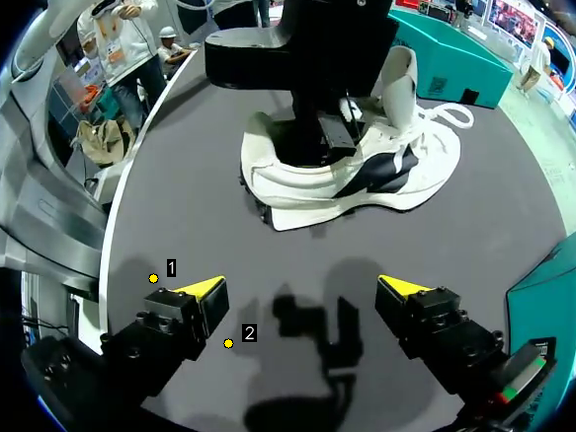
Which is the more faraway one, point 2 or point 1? point 1
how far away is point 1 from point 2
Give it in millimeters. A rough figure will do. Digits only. 138
